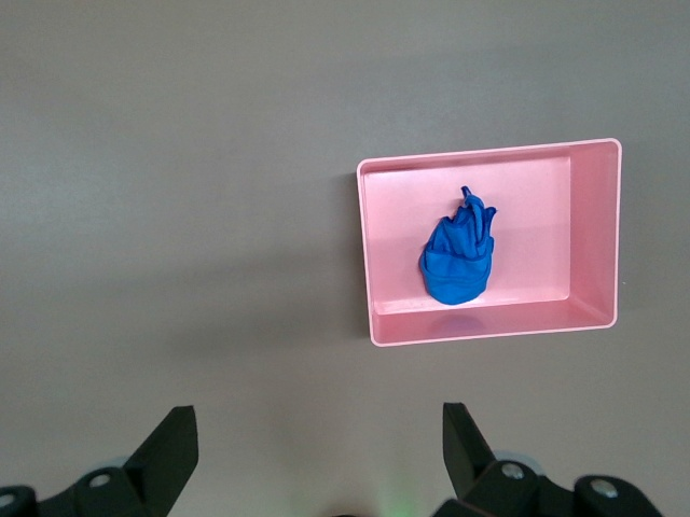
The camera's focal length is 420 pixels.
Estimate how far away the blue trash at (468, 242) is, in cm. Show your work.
Real size ~ 15.1 cm
Opposite edges: (437, 300), (487, 208)
Apparent size = sqrt((487 - 437)**2 + (300 - 208)**2) = 105 px
Distance from the camera = focal length * real size / apparent size = 420 * 15.1 / 105 = 60.4 cm
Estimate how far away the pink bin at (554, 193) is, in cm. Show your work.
Real size ~ 33.2 cm
Opposite edges: (364, 253), (618, 232)
Apparent size = sqrt((618 - 364)**2 + (253 - 232)**2) = 255 px
Distance from the camera = focal length * real size / apparent size = 420 * 33.2 / 255 = 54.7 cm
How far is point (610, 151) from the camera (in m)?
0.504
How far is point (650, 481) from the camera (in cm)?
68.6
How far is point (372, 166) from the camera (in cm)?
55.4
